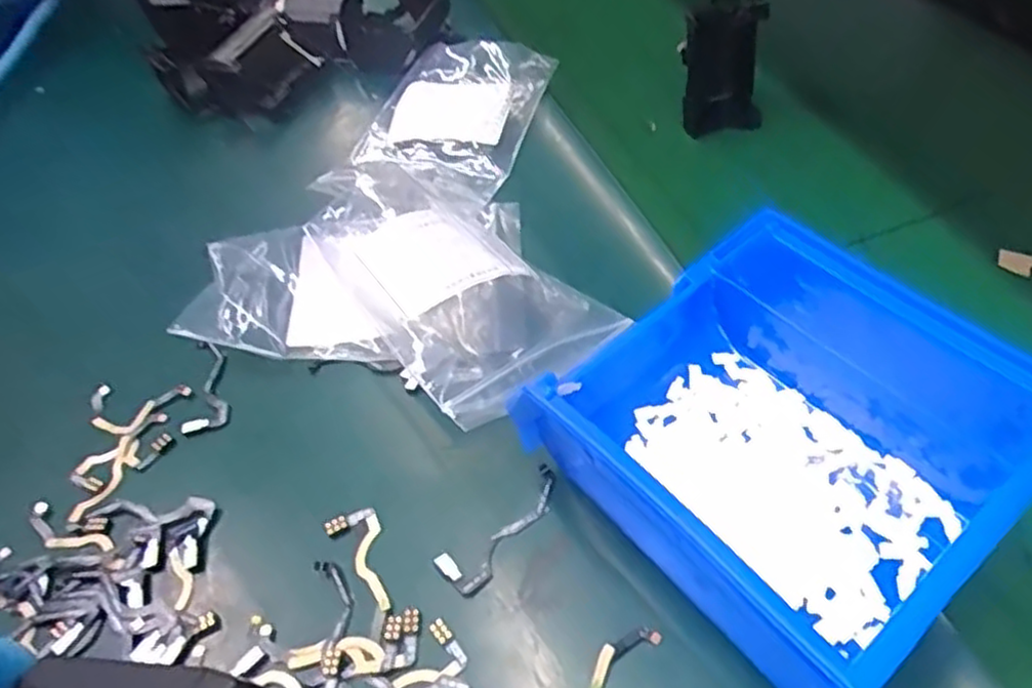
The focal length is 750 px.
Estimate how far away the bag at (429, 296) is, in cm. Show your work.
Edge pixels: (223, 240), (585, 357)
Real size ≈ 16.2 cm
Size in pixels = √((585 − 223)² + (357 − 240)²) = 380 px
Distance from the camera = focal length × real size / size in pixels = 750 × 16.2 / 380 = 32.0 cm
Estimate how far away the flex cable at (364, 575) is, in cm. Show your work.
Edge pixels: (335, 516), (388, 624)
Real size ≈ 4.2 cm
Size in pixels = √((388 − 335)² + (624 − 516)²) = 120 px
Distance from the camera = focal length × real size / size in pixels = 750 × 4.2 / 120 = 26.2 cm
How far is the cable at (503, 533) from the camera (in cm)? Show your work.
Edge pixels: (441, 576), (555, 474)
Real size ≈ 5.5 cm
Size in pixels = √((555 − 441)² + (576 − 474)²) = 153 px
Distance from the camera = focal length × real size / size in pixels = 750 × 5.5 / 153 = 27.0 cm
